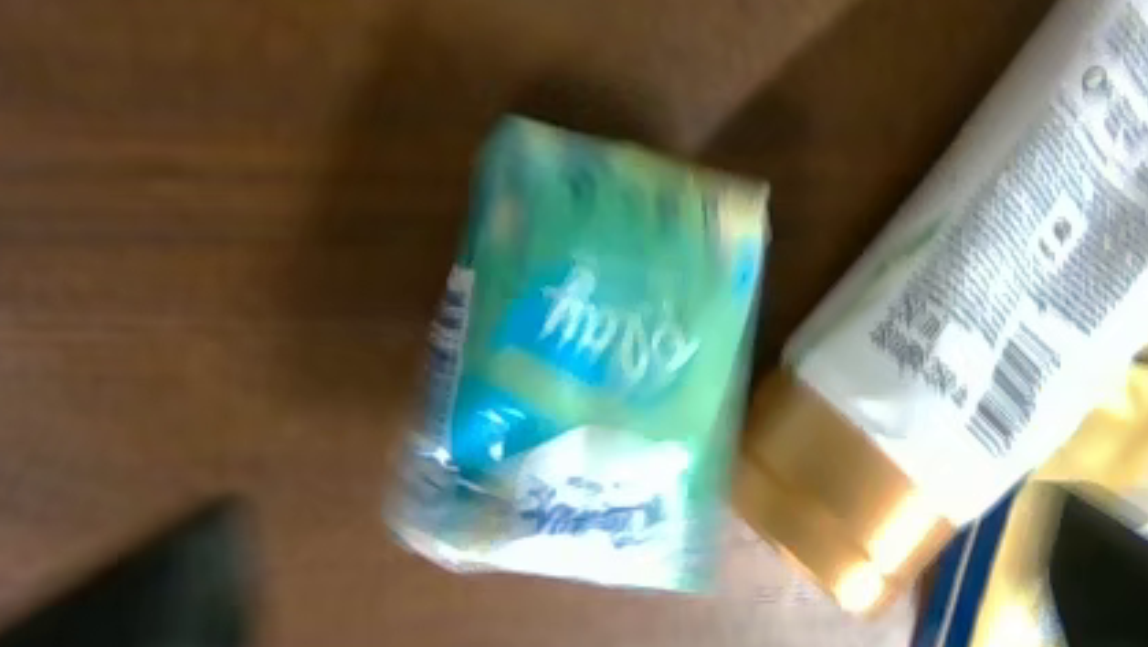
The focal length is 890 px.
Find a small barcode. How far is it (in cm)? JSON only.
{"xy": [1001, 418], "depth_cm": 16.5}
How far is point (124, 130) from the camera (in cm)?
15.5
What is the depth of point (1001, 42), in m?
0.200
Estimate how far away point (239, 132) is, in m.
0.160
